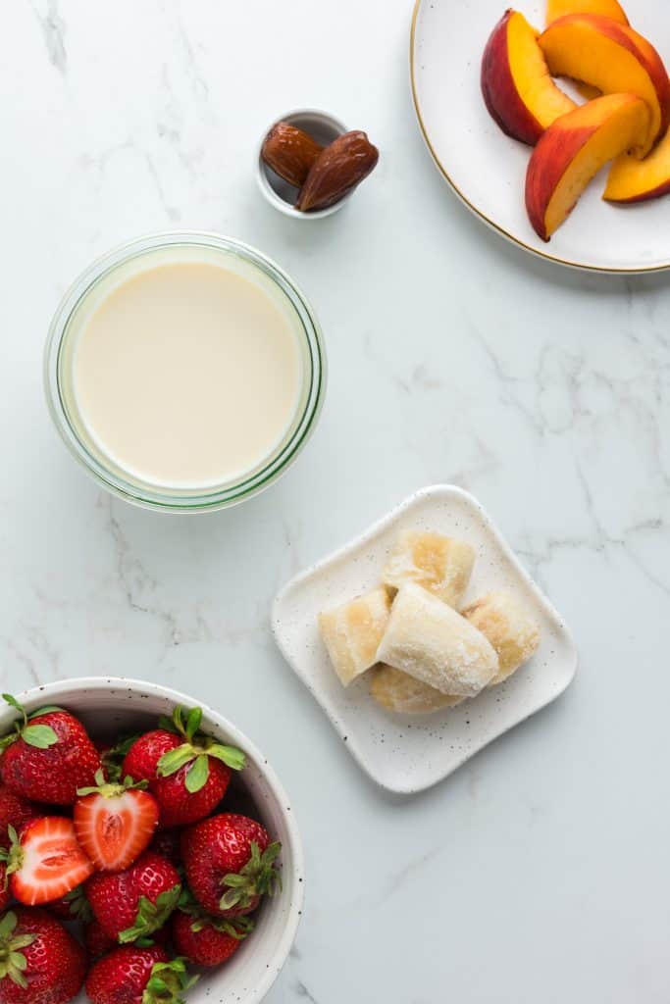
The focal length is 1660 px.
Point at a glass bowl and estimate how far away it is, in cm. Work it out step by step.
Location: (105, 462)
Edges: (44, 381), (326, 374)
Size in the image = sqrt((326 - 44)^2 + (381 - 374)^2) = 282 px
Actual size: about 10.9 cm
Depth = focal length * actual size / size in the image = 1660 * 10.9 / 282 = 64.2 cm
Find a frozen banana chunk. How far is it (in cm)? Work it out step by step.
Location: (436, 644)
Edges: (390, 610), (488, 682)
Size in the image = sqrt((488 - 390)^2 + (682 - 610)^2) = 122 px
Actual size: about 4.7 cm
Depth = focal length * actual size / size in the image = 1660 * 4.7 / 122 = 64.0 cm
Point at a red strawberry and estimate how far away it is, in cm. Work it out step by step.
Location: (182, 767)
Edges: (161, 718), (208, 814)
Size in the image = sqrt((208 - 161)^2 + (814 - 718)^2) = 107 px
Actual size: about 3.8 cm
Depth = focal length * actual size / size in the image = 1660 * 3.8 / 107 = 59.0 cm
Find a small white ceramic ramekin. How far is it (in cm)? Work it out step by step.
Location: (282, 186)
Edges: (283, 212), (316, 109)
Size in the image = sqrt((316 - 283)^2 + (212 - 109)^2) = 108 px
Actual size: about 4.4 cm
Depth = focal length * actual size / size in the image = 1660 * 4.4 / 108 = 67.6 cm
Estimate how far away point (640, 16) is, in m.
0.69
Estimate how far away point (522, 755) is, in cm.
69.2
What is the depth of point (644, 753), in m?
0.70
